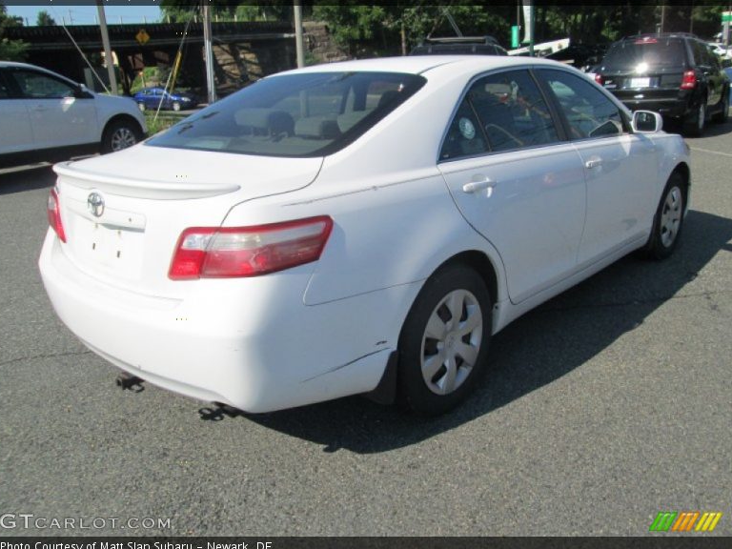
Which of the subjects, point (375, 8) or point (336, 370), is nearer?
point (336, 370)

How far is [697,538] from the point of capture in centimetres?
245

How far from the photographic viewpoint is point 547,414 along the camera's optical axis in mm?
3251

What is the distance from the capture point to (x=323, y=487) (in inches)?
109

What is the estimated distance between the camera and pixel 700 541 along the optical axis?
2.44 metres

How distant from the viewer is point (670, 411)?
324 cm

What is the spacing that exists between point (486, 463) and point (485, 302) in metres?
0.80

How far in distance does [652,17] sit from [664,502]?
70937 mm

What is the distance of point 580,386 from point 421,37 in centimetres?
5100

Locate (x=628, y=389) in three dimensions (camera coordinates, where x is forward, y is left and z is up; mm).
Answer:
(3458, -1319, -577)

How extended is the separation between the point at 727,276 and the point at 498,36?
184 ft

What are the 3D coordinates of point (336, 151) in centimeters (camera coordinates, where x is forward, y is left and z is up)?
(286, 12, 51)

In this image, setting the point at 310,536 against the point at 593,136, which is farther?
the point at 593,136

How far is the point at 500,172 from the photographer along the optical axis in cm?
337

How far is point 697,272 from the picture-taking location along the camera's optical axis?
5.20 m

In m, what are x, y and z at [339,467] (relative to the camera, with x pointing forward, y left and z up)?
(2.90, 0.11, -0.81)

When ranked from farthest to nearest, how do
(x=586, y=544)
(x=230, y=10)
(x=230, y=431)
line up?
(x=230, y=10) > (x=230, y=431) > (x=586, y=544)

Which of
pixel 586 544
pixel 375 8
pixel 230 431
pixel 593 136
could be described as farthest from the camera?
pixel 375 8

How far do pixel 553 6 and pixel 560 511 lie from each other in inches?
2515

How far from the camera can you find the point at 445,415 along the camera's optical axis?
326 cm

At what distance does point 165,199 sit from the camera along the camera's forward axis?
262cm

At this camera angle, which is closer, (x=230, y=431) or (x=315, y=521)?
(x=315, y=521)

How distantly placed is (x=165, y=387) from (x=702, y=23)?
88.5 meters
